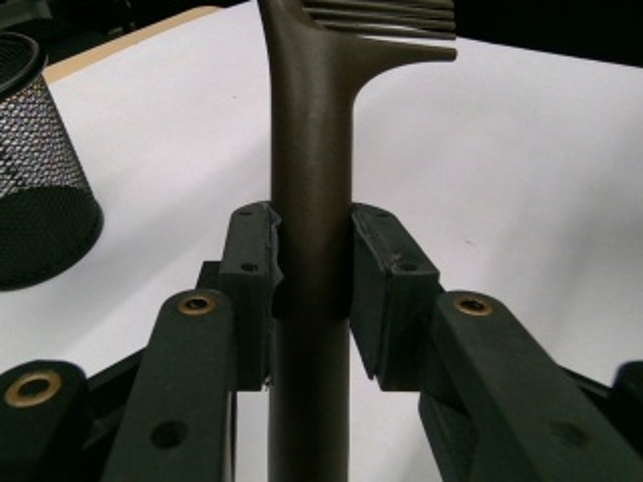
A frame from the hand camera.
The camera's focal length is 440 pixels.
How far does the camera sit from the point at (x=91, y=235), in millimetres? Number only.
233

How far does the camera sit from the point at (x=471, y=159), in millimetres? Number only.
300

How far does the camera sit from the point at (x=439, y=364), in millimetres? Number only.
71

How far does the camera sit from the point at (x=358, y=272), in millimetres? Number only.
88

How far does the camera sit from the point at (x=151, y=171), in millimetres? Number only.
284

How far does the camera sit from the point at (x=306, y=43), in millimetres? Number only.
88

